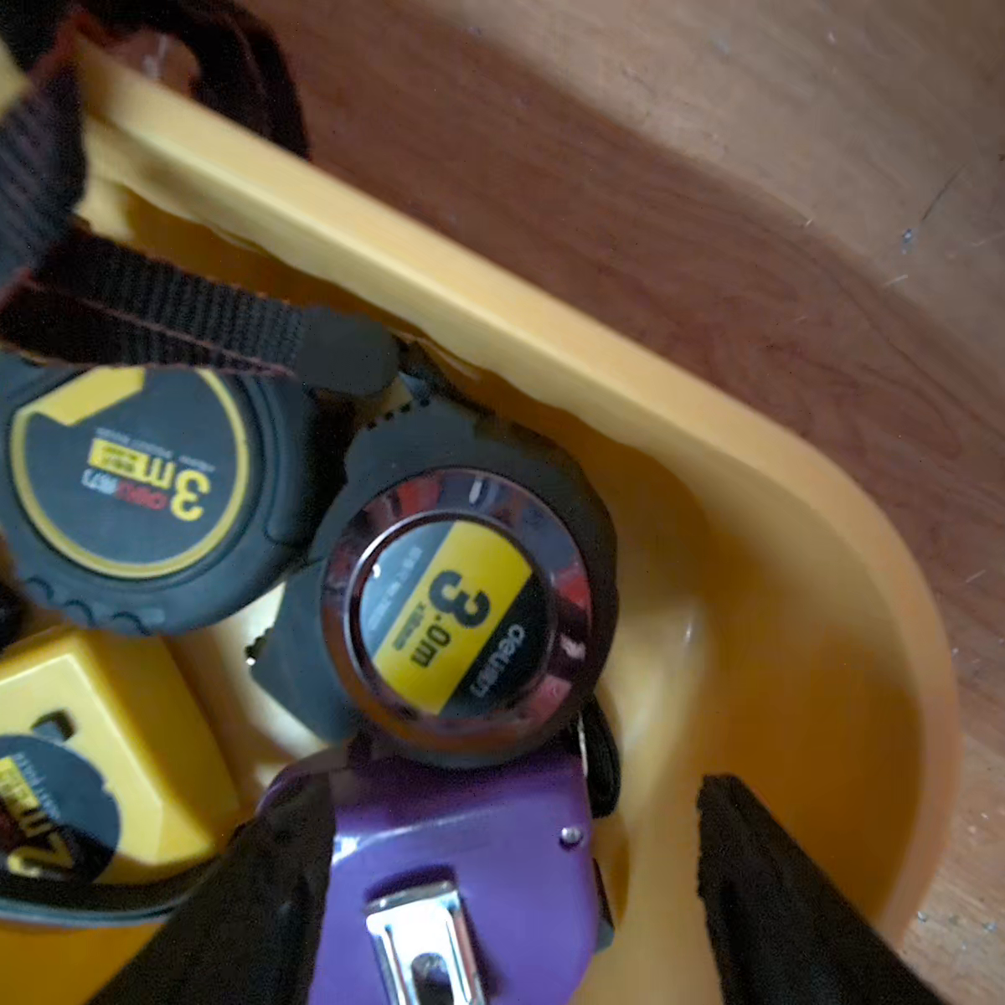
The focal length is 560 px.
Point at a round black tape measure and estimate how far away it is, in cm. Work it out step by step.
Position in the image: (439, 636)
Edge pixels: (389, 738), (536, 435)
Size in the image = √((536 - 389)² + (738 - 435)²) = 337 px
True size ≈ 5.8 cm
Distance = focal length · true size / size in the image = 560 · 5.8 / 337 = 9.6 cm
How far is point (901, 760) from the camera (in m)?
0.077
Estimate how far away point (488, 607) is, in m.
0.099
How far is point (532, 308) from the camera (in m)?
0.064
